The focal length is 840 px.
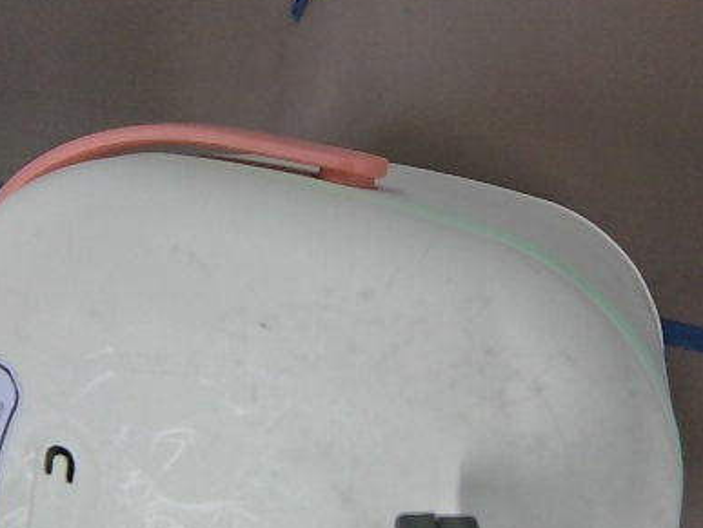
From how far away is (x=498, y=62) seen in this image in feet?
1.072

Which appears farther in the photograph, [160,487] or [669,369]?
[669,369]

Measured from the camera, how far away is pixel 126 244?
0.184m

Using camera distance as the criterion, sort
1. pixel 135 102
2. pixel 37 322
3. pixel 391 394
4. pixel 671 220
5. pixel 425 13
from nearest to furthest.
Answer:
pixel 391 394, pixel 37 322, pixel 671 220, pixel 425 13, pixel 135 102

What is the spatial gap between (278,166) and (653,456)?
11.5 cm

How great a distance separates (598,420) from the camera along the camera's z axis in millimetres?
158

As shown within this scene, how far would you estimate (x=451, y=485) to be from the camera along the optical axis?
0.163 m

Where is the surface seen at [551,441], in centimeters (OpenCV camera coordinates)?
(3.8, 3.4, 15.8)

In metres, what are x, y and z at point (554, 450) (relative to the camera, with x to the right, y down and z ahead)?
(0.039, 0.035, 0.158)

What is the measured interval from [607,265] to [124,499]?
0.521ft

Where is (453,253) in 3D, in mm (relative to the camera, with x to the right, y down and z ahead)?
(20, -2, 168)

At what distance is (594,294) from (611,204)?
6.21 inches

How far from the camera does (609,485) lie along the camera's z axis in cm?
15.9

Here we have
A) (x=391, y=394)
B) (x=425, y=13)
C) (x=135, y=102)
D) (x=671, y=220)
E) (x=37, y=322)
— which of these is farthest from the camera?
(x=135, y=102)

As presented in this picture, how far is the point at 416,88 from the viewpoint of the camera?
34.0 cm

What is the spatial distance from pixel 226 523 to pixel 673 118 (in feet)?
0.729

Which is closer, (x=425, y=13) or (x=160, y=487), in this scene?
(x=160, y=487)

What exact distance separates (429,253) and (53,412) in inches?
3.67

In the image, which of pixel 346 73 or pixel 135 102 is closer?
pixel 346 73

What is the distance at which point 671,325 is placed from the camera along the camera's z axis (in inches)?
12.56

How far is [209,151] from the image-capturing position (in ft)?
0.724

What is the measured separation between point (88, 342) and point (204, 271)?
3.3cm

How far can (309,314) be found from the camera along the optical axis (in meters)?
0.170
